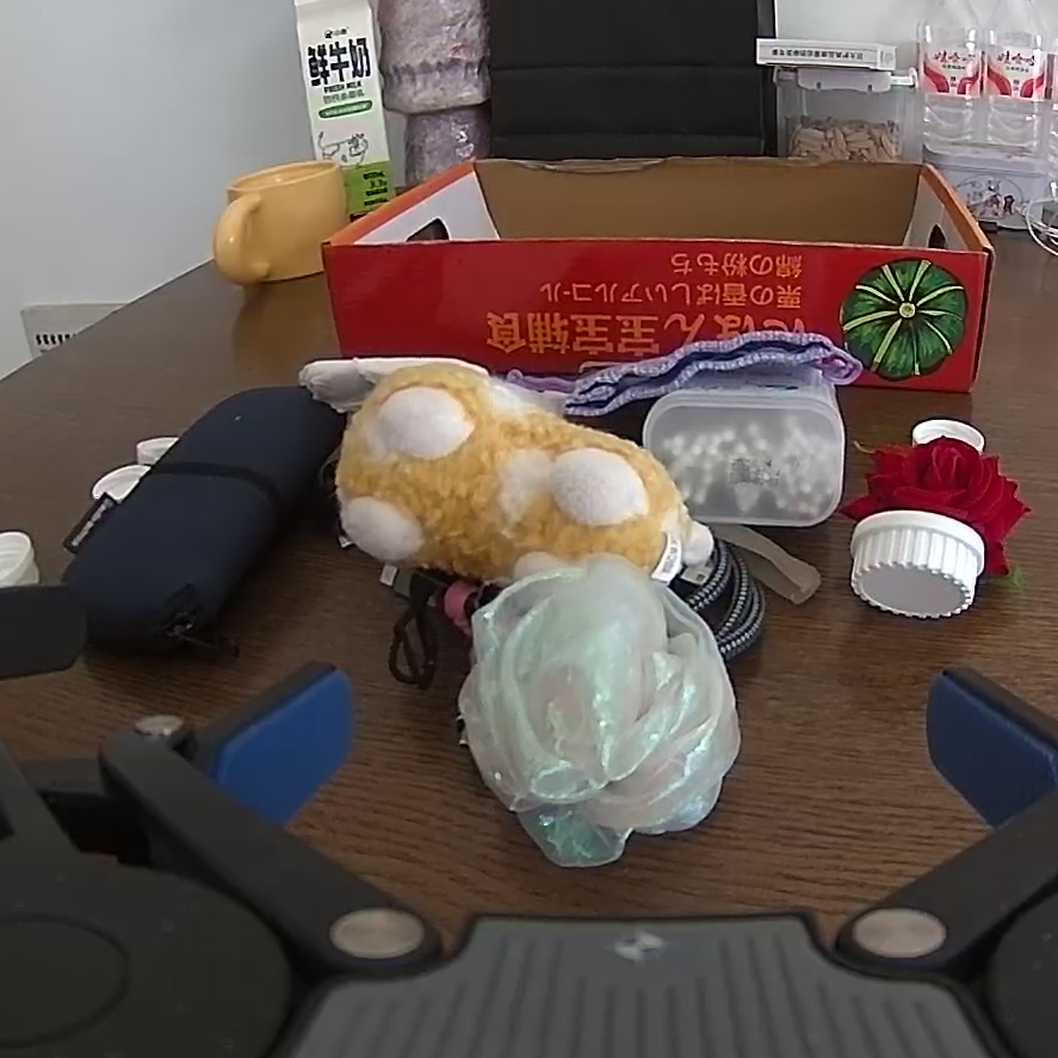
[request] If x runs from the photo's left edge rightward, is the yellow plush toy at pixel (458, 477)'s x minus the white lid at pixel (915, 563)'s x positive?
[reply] No
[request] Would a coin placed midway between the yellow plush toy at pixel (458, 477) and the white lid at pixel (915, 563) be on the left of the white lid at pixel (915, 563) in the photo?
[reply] Yes
